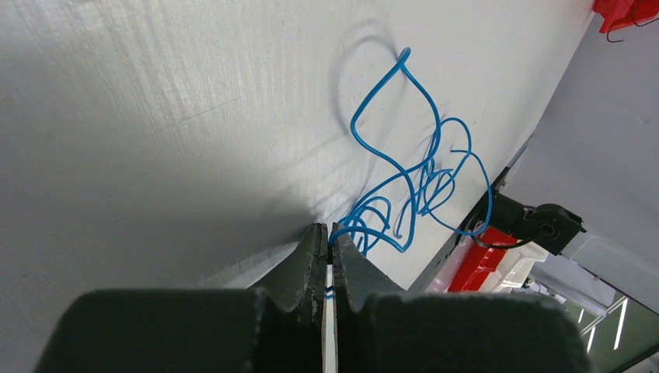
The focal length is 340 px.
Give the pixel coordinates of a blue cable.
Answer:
[350, 231]

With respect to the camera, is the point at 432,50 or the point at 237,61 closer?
the point at 237,61

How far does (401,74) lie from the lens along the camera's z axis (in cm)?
15.2

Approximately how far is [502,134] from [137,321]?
1.570ft

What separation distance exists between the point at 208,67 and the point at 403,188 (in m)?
0.173

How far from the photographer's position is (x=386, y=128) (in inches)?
6.54

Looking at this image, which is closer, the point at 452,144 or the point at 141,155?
the point at 141,155

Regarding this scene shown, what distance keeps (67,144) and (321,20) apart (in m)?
0.073

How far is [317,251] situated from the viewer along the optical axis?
10.4cm

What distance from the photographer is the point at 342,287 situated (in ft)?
0.248

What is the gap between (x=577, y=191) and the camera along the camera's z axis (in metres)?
0.823

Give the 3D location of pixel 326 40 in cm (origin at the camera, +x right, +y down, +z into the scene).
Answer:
(-0.2, -4.5, 10.5)

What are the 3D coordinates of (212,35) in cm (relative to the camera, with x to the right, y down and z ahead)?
(-2.8, -3.4, 7.7)

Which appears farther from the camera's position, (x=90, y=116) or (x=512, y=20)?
(x=512, y=20)

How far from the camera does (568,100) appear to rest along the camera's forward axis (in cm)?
74.5

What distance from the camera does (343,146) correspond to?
14.3cm

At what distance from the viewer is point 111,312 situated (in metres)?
0.030

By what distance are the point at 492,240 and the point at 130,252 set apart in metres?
0.739
